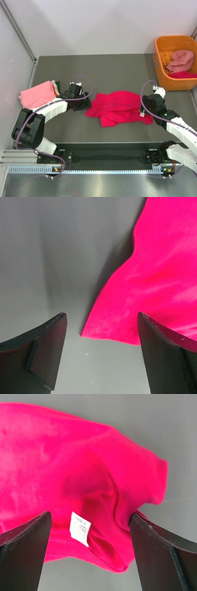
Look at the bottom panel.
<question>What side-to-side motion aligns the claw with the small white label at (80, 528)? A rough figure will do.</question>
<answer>1 cm left or so.</answer>
